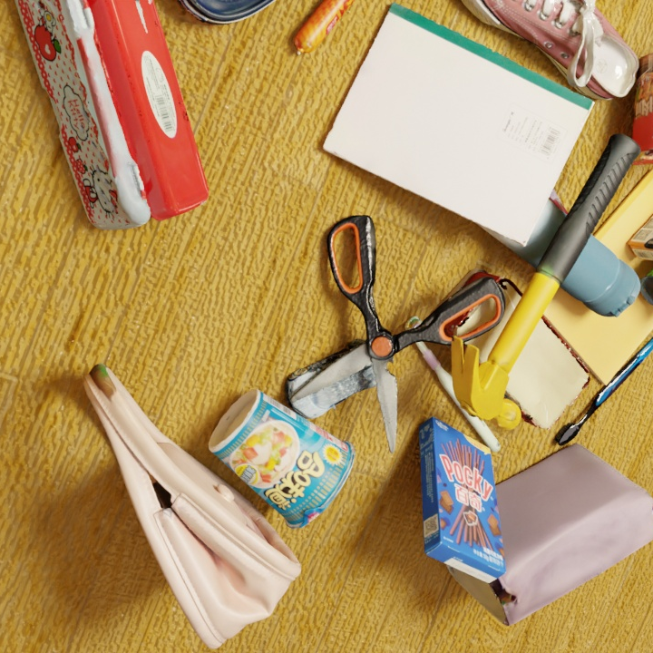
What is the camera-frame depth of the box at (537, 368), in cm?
86.1
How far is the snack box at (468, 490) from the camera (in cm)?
83.4
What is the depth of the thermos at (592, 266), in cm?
85.0
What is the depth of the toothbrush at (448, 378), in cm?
87.7
